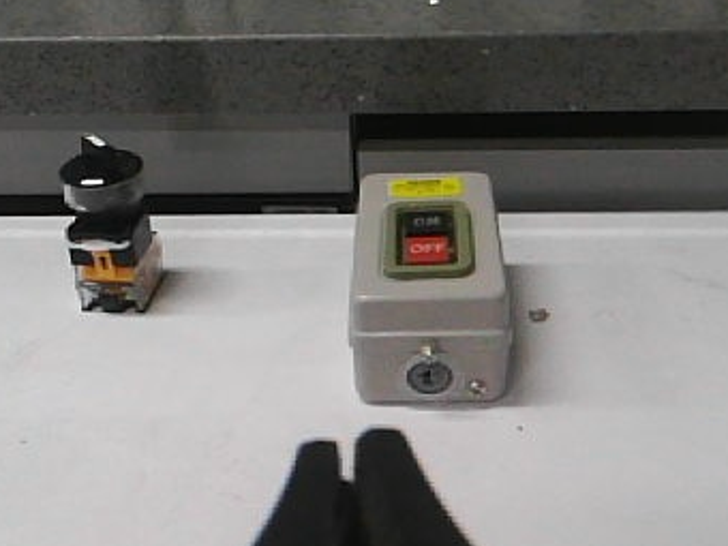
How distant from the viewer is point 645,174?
51.5 cm

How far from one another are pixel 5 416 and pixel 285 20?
0.22 m

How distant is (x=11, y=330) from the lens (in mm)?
453

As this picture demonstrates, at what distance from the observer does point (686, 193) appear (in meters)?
0.52

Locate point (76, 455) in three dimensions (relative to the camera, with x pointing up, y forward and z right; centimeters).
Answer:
(-6.5, 38.2, -10.4)

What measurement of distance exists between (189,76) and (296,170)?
0.07 m

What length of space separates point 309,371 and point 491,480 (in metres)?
0.09

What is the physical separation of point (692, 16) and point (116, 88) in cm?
26.8

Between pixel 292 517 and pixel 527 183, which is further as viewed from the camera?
pixel 527 183

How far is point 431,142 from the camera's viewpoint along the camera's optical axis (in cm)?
51.4

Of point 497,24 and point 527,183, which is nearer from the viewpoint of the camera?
point 497,24

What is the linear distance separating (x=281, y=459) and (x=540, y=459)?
91 millimetres

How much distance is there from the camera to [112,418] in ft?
1.31

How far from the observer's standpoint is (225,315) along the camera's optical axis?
1.499 feet

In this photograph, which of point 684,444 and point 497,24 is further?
point 497,24

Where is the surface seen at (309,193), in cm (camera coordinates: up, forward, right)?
(4.1, 53.8, -2.8)

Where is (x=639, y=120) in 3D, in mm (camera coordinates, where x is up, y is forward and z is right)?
(73, 504, 131)

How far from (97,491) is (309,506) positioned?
0.29 metres

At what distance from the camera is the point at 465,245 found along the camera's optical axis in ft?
1.31

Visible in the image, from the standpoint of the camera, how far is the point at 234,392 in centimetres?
41.0

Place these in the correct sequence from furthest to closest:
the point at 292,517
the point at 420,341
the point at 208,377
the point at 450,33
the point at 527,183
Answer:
the point at 527,183
the point at 450,33
the point at 208,377
the point at 420,341
the point at 292,517

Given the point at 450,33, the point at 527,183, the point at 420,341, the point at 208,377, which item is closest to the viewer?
the point at 420,341

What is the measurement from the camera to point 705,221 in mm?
509
